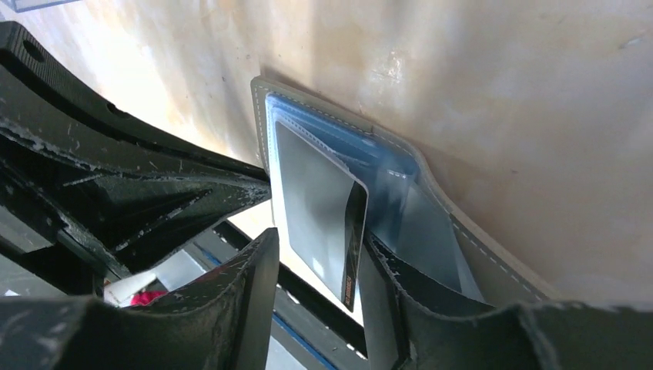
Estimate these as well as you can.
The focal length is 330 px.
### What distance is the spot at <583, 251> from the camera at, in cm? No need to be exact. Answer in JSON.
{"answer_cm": 9}

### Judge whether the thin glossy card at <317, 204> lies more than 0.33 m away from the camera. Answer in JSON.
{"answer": false}

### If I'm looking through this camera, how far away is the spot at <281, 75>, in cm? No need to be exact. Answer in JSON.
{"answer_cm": 14}

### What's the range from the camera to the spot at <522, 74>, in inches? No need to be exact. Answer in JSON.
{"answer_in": 3}

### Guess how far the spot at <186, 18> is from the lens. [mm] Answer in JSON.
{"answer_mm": 160}

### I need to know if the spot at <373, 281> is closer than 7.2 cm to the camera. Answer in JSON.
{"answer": false}

